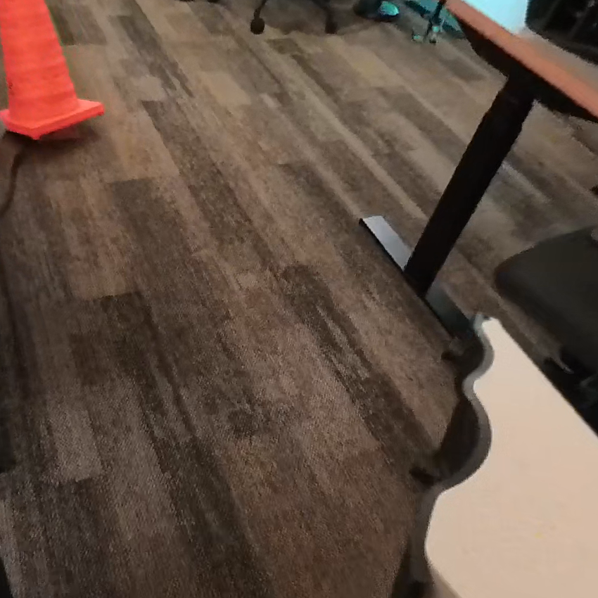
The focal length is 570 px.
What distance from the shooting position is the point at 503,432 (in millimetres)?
95

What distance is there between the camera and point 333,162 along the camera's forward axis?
7.111 ft

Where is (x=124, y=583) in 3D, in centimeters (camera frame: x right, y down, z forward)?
(-32.7, 52.7, 95.9)

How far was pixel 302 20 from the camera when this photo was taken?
3.087 m

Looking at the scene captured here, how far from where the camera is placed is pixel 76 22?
2.551 m

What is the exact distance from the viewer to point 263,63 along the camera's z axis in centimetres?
263.7

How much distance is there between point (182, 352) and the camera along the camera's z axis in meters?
1.378

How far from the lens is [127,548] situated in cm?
100.6

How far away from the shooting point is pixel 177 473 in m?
1.141

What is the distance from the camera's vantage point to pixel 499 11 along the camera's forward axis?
1372mm
